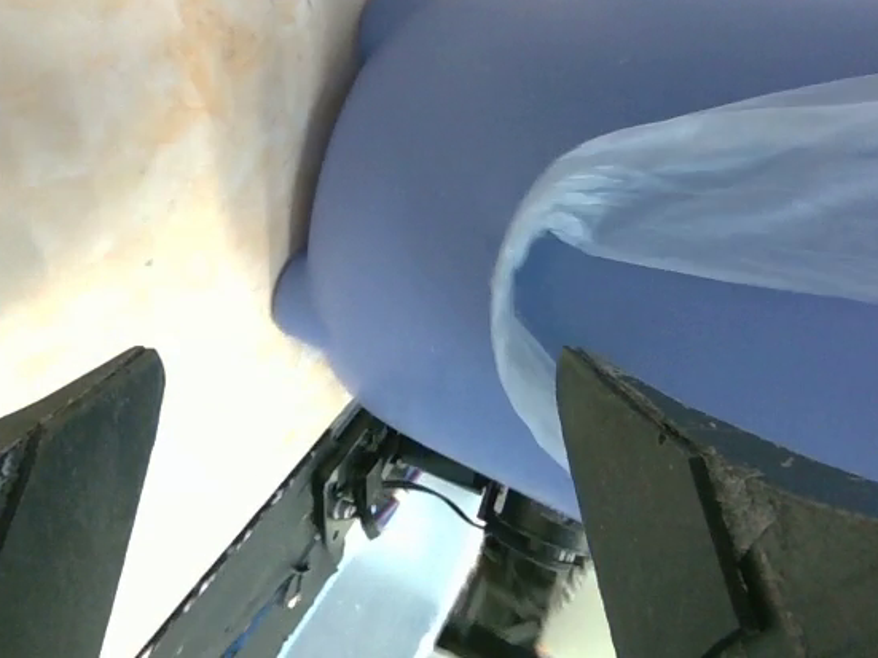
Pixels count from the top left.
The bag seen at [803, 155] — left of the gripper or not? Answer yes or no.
no
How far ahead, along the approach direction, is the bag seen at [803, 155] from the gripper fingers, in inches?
About 1.2 in, forward only.
